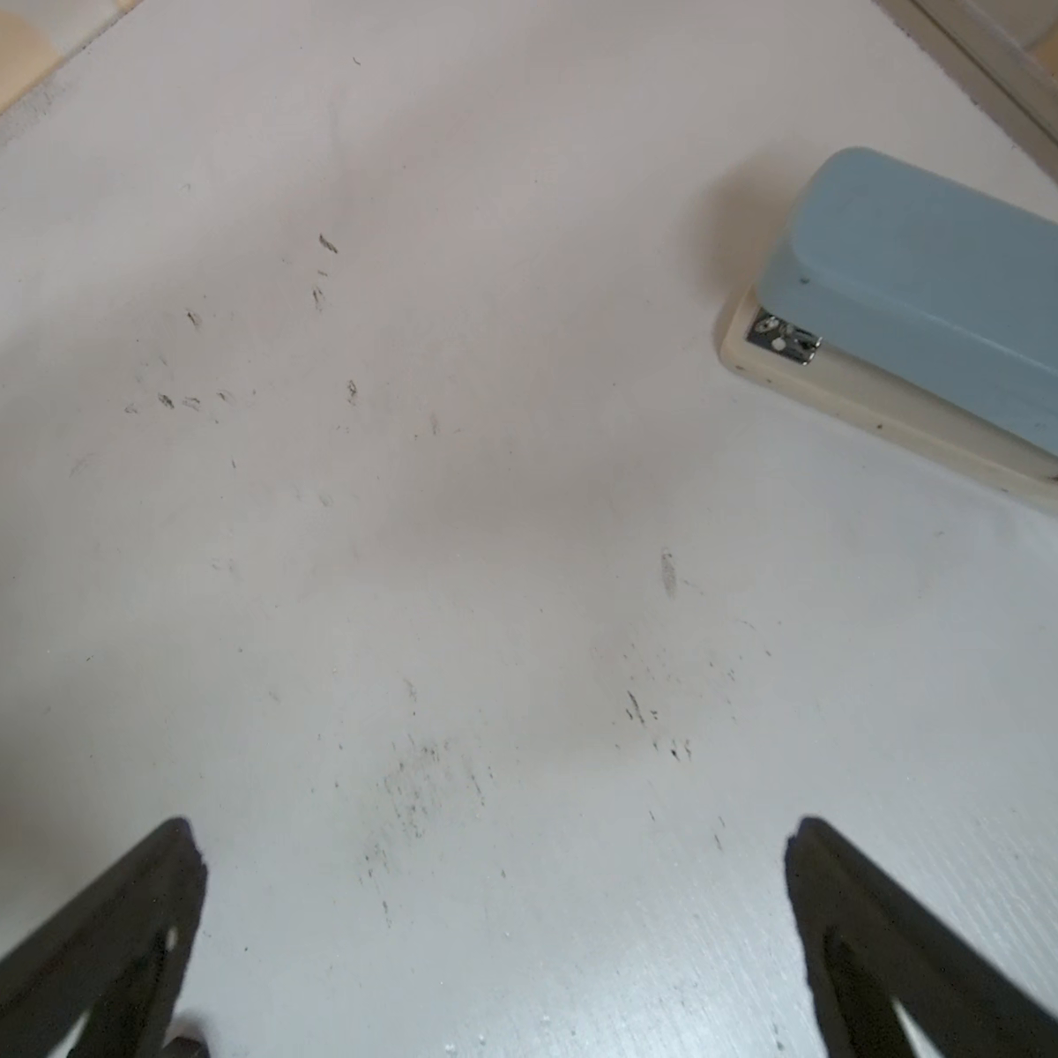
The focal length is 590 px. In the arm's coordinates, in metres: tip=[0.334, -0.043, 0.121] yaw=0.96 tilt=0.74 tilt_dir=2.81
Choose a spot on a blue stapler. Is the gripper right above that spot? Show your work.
Blue stapler: pixel (1048, 368)
Spot straight below the gripper: (569, 763)
Offset right in the image ≈ 0.118 m
Offset up in the image ≈ 0.091 m
Image right, in the arm's axes = (cos(yaw), sin(yaw)) = (cos(0.96), sin(0.96)) = (0.574, 0.819)
Image up, in the arm's axes = (-sin(yaw), cos(yaw)) = (-0.819, 0.574)
Move = offset right × image right + offset up × image up = 0.118 × (0.574, 0.819) + 0.091 × (-0.819, 0.574) = (-0.007, 0.149) m
Goal = tip + move = (0.334, -0.043) + (-0.007, 0.149) = (0.327, 0.106) m
Distance to move = √((-0.007)² + 0.149²) = 0.149 m
Lined up (within 0.02 m)? 0.149 ≥ 0.02, so no
